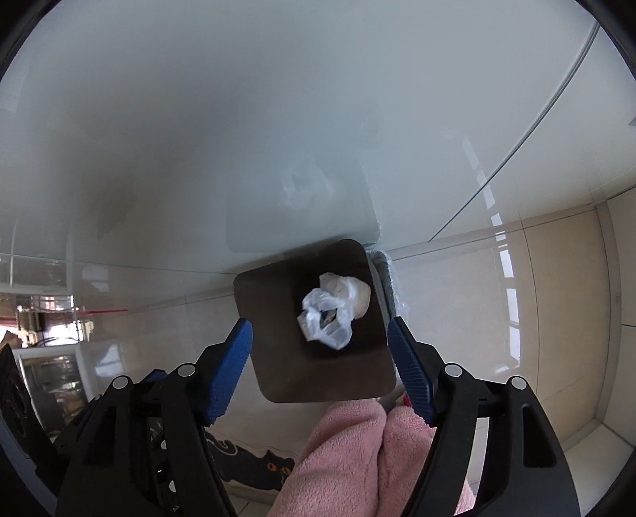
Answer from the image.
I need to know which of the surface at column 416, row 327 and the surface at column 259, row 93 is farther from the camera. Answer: Out of the surface at column 416, row 327 and the surface at column 259, row 93, the one further from the camera is the surface at column 416, row 327.
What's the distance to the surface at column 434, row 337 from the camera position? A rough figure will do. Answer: From the lens, the surface at column 434, row 337 is about 58 cm away.
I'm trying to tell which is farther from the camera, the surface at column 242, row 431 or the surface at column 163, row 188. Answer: Of the surface at column 242, row 431 and the surface at column 163, row 188, the more distant from the viewpoint is the surface at column 242, row 431.
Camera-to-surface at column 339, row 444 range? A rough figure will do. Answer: Relative to the camera, the surface at column 339, row 444 sits at a depth of 39 cm.
